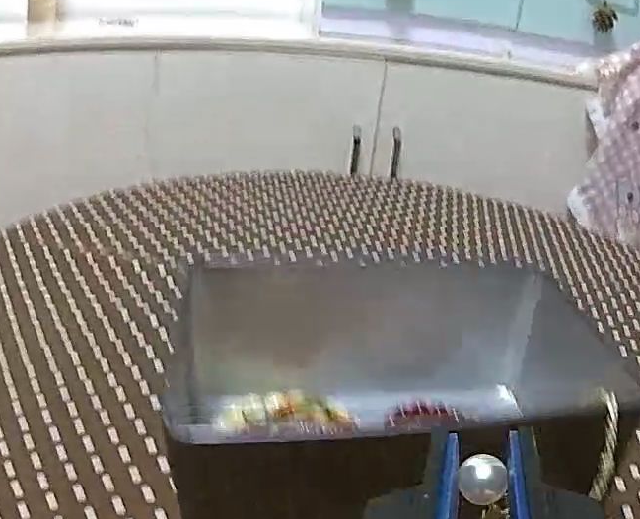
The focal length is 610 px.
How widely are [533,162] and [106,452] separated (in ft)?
3.256

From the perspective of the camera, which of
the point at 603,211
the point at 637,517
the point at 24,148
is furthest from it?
the point at 603,211

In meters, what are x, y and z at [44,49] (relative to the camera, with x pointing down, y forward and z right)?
(-0.332, 0.878, -0.463)

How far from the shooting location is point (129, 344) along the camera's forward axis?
0.283 meters

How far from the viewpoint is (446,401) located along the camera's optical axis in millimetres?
254

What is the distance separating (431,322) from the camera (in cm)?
24.1

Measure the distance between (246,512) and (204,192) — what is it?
0.338 metres

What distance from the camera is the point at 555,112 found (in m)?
1.015

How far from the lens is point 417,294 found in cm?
23.4

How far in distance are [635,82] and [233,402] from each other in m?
1.012

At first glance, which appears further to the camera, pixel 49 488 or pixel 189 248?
pixel 189 248

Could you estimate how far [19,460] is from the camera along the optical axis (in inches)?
8.23

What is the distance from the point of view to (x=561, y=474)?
163 mm

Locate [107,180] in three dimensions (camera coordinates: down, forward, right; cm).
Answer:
(-13.3, 98.5, -36.4)

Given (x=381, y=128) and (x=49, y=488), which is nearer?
(x=49, y=488)

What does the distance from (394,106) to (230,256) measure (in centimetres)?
68.8

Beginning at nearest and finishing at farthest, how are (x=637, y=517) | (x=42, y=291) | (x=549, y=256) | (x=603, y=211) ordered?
1. (x=637, y=517)
2. (x=42, y=291)
3. (x=549, y=256)
4. (x=603, y=211)

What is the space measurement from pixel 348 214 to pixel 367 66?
581mm

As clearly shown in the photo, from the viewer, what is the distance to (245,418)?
23.0 cm

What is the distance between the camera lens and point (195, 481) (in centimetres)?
14.5

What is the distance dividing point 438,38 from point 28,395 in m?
0.974

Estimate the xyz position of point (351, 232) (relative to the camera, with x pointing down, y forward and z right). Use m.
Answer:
(-0.018, 0.414, 0.021)

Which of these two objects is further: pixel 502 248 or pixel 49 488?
pixel 502 248
